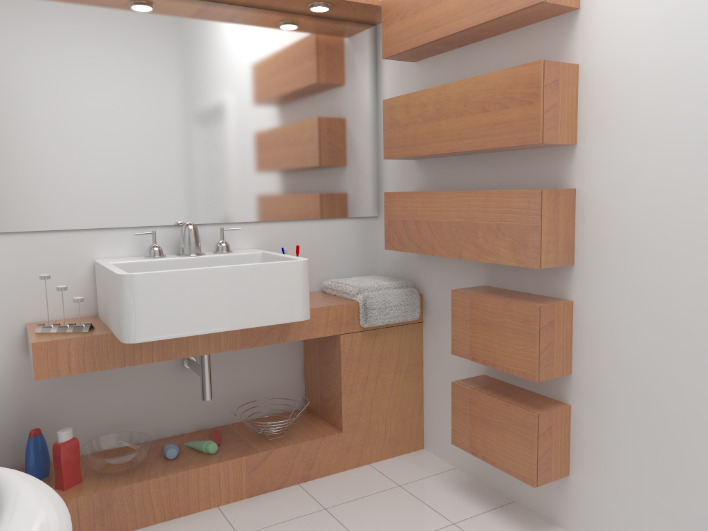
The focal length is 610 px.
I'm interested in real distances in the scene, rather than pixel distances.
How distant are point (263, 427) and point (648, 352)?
156cm

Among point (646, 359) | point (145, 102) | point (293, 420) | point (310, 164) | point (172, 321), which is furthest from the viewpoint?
point (310, 164)

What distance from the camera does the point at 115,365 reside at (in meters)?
2.06

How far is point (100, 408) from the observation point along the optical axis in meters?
2.39

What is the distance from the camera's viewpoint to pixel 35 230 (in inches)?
87.1

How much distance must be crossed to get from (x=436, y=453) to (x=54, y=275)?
172 cm

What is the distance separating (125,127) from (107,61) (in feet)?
0.80

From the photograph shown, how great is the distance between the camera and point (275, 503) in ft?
7.58

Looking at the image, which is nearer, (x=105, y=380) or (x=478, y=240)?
(x=478, y=240)

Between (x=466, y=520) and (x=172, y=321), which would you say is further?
(x=466, y=520)

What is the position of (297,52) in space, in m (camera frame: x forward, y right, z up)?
(2.66, -0.24, 0.93)

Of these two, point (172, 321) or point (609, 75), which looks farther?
point (172, 321)

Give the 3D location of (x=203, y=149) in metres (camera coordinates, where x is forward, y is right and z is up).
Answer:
(2.49, -0.61, 0.47)

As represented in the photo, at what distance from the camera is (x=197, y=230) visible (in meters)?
2.42

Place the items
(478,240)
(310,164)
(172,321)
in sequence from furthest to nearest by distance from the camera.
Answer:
(310,164)
(478,240)
(172,321)

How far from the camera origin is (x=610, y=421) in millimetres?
1900

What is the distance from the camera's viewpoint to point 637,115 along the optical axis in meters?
1.74

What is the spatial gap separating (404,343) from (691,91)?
1.48m

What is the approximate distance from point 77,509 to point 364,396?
3.74ft

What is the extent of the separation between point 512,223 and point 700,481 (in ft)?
2.93

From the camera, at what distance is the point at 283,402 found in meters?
2.79

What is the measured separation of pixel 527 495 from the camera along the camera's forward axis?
7.33ft

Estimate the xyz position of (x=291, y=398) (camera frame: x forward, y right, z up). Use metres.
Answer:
(2.81, -0.29, -0.61)
